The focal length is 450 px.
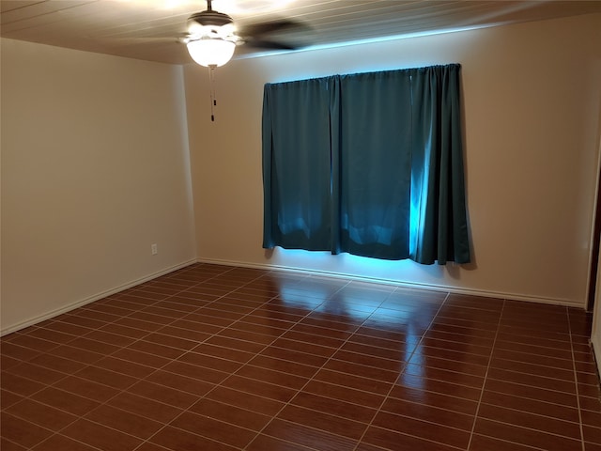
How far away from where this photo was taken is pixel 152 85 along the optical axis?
4.84 meters

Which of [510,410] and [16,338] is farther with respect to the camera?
[16,338]

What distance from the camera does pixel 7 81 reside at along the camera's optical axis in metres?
3.51

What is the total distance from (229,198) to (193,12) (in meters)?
2.56

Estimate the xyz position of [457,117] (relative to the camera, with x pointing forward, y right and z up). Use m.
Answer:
(3.93, 1.36, 0.93)

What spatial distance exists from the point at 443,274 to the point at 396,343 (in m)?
1.26

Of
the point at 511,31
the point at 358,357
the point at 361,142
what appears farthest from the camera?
the point at 361,142

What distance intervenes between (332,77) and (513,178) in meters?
1.90

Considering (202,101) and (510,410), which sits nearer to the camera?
(510,410)

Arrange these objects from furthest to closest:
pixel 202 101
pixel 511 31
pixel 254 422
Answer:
pixel 202 101
pixel 511 31
pixel 254 422

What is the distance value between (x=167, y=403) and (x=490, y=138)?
3.26 m

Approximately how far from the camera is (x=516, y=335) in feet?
10.9

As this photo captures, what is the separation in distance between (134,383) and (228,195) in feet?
9.14

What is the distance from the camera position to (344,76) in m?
4.35

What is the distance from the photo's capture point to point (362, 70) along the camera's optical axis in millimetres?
4324

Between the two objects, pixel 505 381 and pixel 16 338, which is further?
pixel 16 338

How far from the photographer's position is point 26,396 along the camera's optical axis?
2.77 m

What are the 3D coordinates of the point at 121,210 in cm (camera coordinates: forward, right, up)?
(457, -180, 15)

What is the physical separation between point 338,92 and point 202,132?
177 centimetres

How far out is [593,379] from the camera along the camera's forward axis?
108 inches

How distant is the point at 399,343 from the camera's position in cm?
329

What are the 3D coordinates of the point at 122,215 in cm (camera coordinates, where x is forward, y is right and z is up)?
(459, -180, 10)

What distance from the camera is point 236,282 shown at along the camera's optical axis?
15.8 ft
